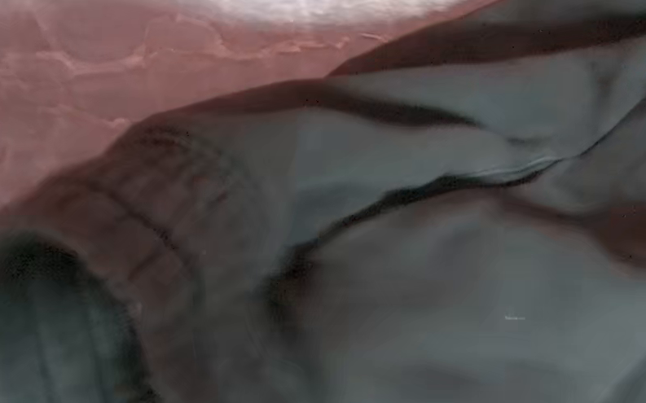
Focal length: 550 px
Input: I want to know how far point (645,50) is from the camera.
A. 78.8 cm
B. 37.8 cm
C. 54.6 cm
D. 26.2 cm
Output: D
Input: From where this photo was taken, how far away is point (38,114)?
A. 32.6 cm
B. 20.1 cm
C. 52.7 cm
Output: B
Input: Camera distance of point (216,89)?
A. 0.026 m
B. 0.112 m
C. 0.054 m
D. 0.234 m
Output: D
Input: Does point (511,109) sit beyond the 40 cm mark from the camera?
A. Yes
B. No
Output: B
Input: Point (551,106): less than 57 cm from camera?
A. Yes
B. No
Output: A
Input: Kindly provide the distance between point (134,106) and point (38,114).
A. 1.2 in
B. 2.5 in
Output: A
